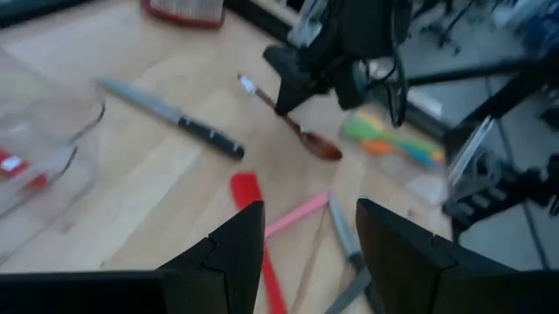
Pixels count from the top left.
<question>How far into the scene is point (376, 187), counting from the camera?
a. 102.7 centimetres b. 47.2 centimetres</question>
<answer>b</answer>
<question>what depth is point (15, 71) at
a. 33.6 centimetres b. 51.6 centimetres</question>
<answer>a</answer>
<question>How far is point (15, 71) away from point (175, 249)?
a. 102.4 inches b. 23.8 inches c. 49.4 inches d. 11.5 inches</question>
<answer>d</answer>
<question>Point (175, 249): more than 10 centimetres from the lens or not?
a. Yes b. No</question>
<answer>a</answer>
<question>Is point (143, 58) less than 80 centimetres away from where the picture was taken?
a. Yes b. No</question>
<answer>a</answer>
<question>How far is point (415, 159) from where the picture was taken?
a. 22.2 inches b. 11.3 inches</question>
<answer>a</answer>
